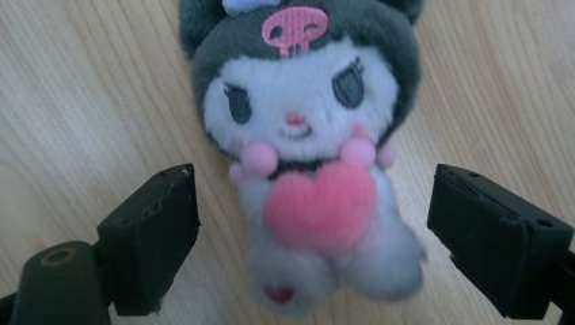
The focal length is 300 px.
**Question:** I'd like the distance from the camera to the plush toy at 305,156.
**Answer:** 8.7 cm

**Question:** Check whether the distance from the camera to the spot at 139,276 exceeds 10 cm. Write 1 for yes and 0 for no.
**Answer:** 0

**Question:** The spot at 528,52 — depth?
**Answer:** 13.2 cm

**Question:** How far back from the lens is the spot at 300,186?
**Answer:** 8.4 cm

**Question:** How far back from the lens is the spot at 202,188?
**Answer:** 12.7 cm

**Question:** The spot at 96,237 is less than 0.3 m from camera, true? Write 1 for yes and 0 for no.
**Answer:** 1

